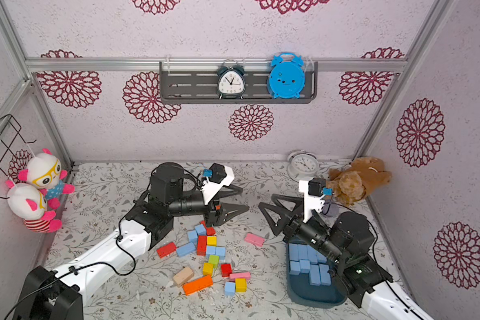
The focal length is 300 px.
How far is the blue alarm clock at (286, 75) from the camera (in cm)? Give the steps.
True size ≈ 14.3 cm
Edges: (286, 52), (286, 98)
Apparent size = 98 - 52 = 46 px
Distance from the camera = focal length × true size / apparent size = 300 × 14.3 / 46 = 93.3 cm
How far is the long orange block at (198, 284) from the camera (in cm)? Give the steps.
True size ≈ 9.1 cm
Edges: (184, 290), (212, 279)
Apparent size = √((212 - 184)² + (290 - 279)²) = 30 px
Distance from the camera = focal length × true size / apparent size = 300 × 9.1 / 30 = 91.0 cm
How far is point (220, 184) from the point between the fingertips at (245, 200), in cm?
11.3
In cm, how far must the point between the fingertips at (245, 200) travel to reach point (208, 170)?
14.8
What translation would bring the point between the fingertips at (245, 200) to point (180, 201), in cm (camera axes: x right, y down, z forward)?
-14.8, 0.1, -5.6
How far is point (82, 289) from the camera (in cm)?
45.4
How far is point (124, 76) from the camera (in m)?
1.00
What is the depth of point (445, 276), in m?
0.84
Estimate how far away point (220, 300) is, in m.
0.88
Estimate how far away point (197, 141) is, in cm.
121.3
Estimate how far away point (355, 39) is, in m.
0.91
